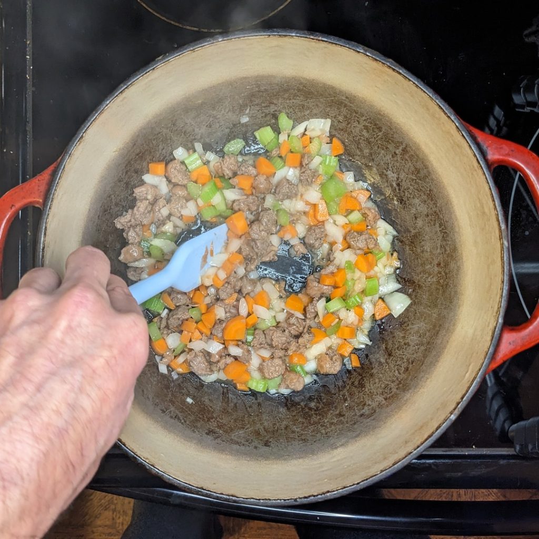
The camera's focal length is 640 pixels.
[INFO] distance from camera to the blue silicone spatula: 0.426 m
[INFO] distance from the blue silicone spatula near x=183, y=265 to the point at x=70, y=128: 0.115 m
[INFO] the cast iron pot rim depth estimate: 0.373 m
[INFO] which nearer the point at x=70, y=128 or the point at x=117, y=359: the point at x=117, y=359
